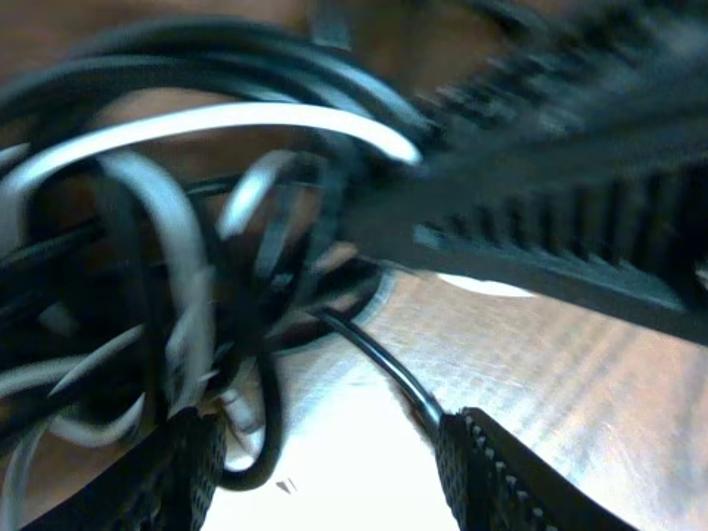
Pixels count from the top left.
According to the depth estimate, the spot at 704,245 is 7.4 cm from the camera.
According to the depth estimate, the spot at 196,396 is 10.9 cm from the camera.
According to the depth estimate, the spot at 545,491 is 6.4 cm from the camera.
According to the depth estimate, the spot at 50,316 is 10.4 cm from the camera.
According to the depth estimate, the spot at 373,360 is 13.9 cm from the camera.
